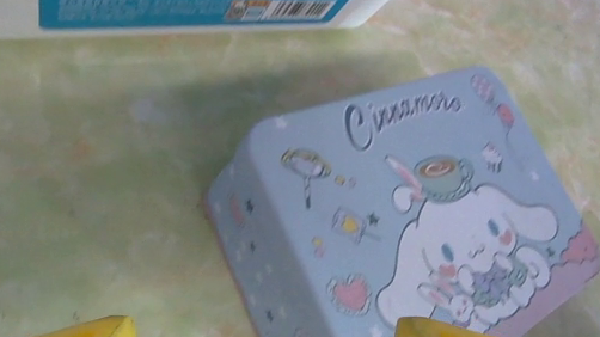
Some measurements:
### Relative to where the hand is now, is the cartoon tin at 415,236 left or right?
Right.

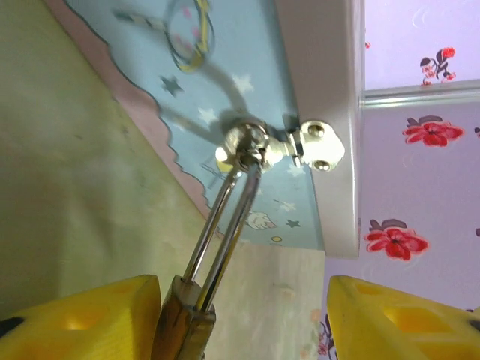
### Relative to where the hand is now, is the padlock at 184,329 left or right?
Left.

